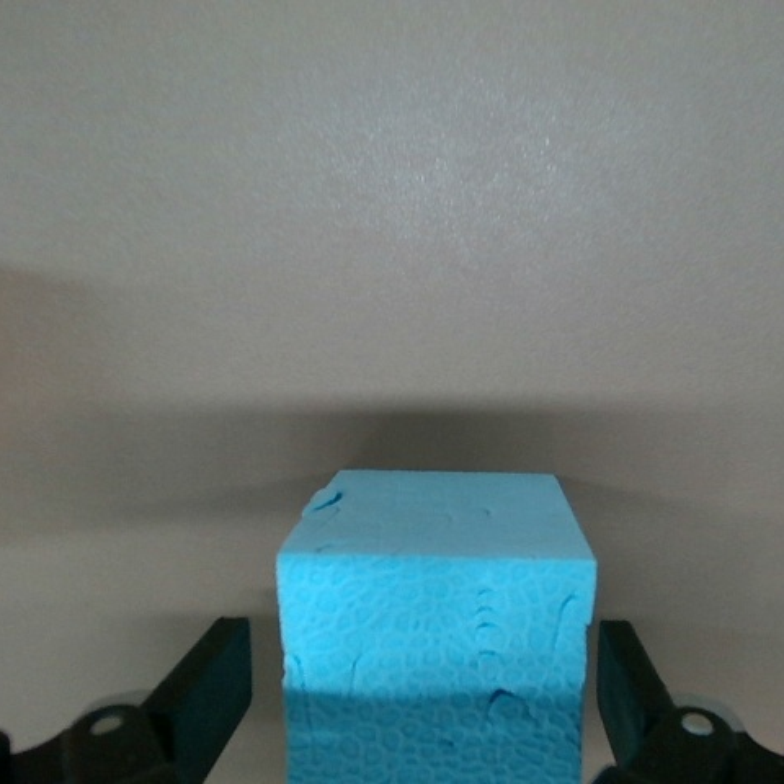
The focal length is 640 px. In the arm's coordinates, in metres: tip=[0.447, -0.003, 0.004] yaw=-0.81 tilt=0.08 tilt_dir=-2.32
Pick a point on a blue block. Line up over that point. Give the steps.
Blue block: at (436, 592)
Going straight down, the gripper lands at: (426, 638)
Error right in the picture ≈ 0.006 m
Error up in the picture ≈ 0.035 m
Picture right, in the arm's axes = (cos(yaw), sin(yaw)) = (cos(-0.81), sin(-0.81)) = (0.689, -0.724)
Picture up, in the arm's axes = (-sin(yaw), cos(yaw)) = (0.724, 0.689)
Move = error right · picture right + error up · picture up = 0.006 · (0.689, -0.724) + 0.035 · (0.724, 0.689) = (0.029, 0.020) m
Goal = tip + move = (0.447, -0.003) + (0.029, 0.020) = (0.476, 0.017) m
Length of the move = √(0.029² + 0.020²) = 0.035 m
Lined up to begin with (within 0.02 m)? 0.035 ≥ 0.02, so no
